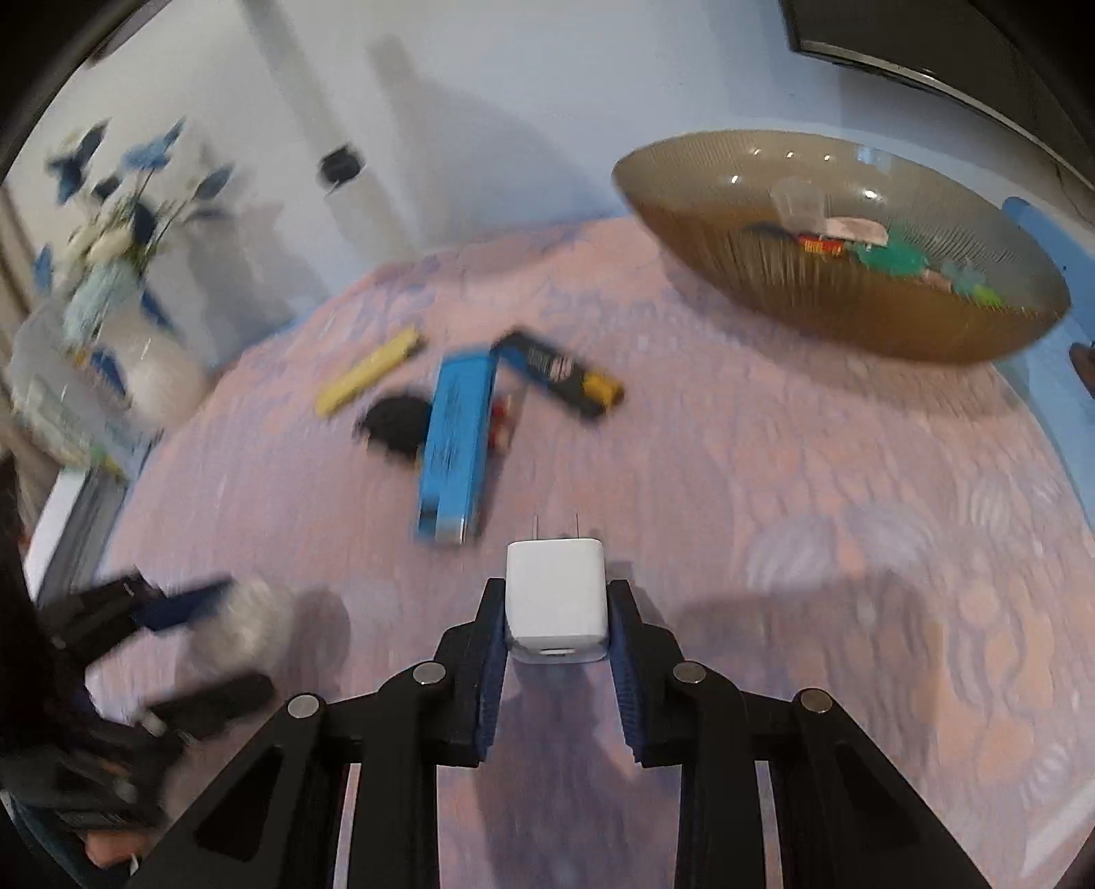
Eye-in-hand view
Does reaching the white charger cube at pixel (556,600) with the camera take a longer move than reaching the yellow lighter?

no

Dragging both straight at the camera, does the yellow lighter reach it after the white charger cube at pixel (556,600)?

yes

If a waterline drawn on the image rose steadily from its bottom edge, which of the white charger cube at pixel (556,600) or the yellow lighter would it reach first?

the white charger cube

